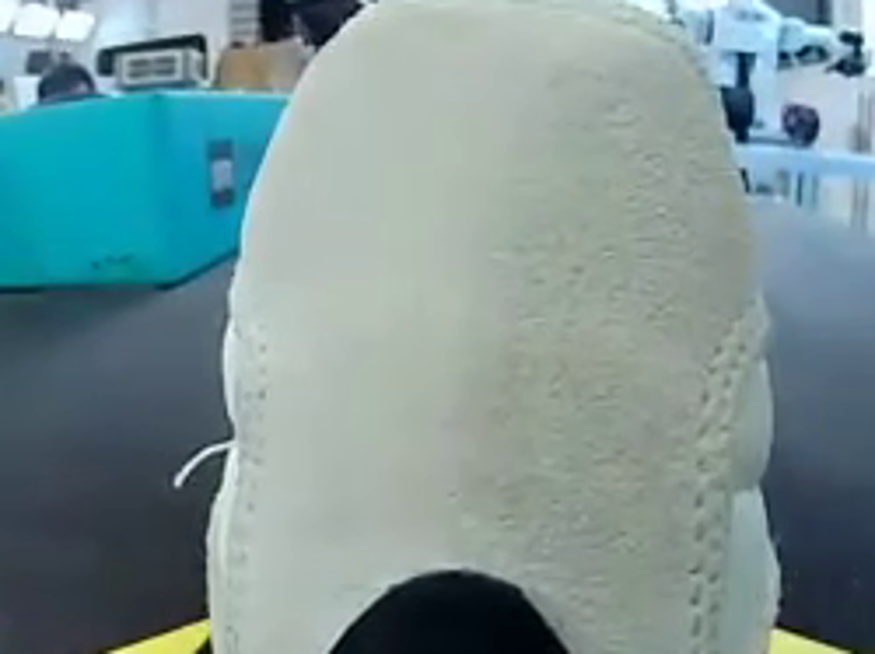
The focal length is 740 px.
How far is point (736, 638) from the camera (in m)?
0.078
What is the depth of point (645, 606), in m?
0.073
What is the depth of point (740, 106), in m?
2.965
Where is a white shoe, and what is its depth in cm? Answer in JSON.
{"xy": [495, 333], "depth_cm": 7.6}
